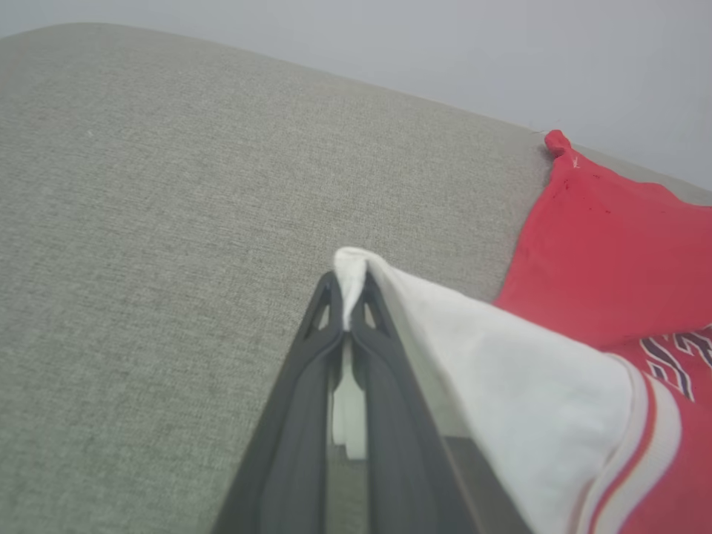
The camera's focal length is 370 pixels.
Is the spot at (435, 61) further away from the camera than the spot at (285, 167)? Write 1 for yes and 0 for no.
Answer: 1
Compute the norm of the vector from the spot at (199, 151) to the spot at (559, 45). Report lengths in millimetres.
Answer: ~554 mm
depth check: the spot at (306, 203) vs the spot at (646, 104), which is farther
Answer: The spot at (646, 104)
Give the depth of the spot at (149, 166) relative to the camera. Report lengths in millimetres.
Answer: ~200 mm
What's the camera's distance to the spot at (559, 45) in millimetres?
Answer: ~506 mm
does the camera sit more than 400 mm from the spot at (199, 151)
Write 1 for yes and 0 for no.
Answer: 0
Distance, the spot at (306, 203) to the spot at (646, 104) in millimetres?
Answer: ~641 mm
